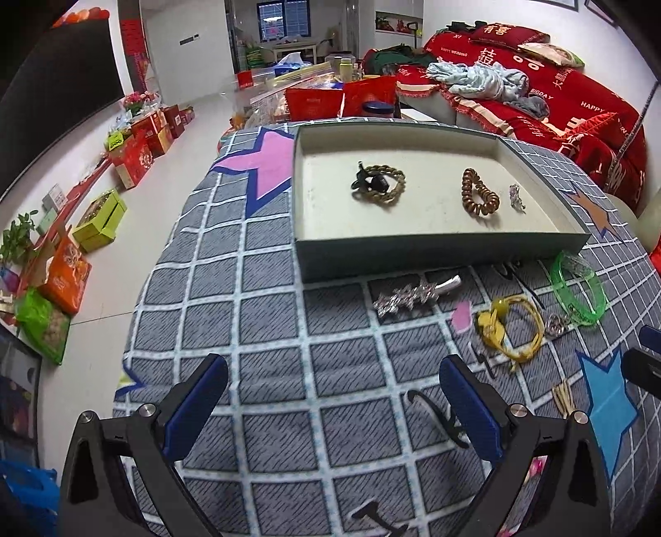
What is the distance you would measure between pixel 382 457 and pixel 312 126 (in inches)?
12.84

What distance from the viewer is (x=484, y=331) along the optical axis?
13.9 centimetres

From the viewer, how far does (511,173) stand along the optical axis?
26.9 cm

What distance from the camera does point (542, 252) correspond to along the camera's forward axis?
17.0cm

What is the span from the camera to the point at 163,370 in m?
0.134

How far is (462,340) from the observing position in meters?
0.142

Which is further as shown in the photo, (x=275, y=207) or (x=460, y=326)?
(x=275, y=207)

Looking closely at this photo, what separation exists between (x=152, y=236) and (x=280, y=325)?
4.298 ft

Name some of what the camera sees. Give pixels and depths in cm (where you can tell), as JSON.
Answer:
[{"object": "green bangle", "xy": [578, 289]}, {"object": "shallow tray", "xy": [442, 248], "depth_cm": 15.7}, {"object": "black clip", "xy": [378, 185], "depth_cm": 21.0}, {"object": "yellow band", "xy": [510, 326]}, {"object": "silver hair clip", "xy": [413, 294], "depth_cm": 15.6}, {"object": "brown coil band", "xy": [479, 197]}]

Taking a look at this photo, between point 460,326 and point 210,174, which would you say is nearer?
point 460,326

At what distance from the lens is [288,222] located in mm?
209

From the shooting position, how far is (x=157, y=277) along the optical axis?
176 millimetres

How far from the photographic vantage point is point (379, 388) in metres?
0.128

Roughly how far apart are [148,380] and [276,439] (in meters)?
0.097

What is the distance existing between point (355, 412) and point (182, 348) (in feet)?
0.381

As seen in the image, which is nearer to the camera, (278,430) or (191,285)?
(278,430)

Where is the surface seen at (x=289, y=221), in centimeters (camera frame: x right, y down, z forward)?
(-3.7, -5.2, 21.0)

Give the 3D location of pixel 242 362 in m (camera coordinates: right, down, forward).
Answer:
(-0.054, 0.047, 0.139)
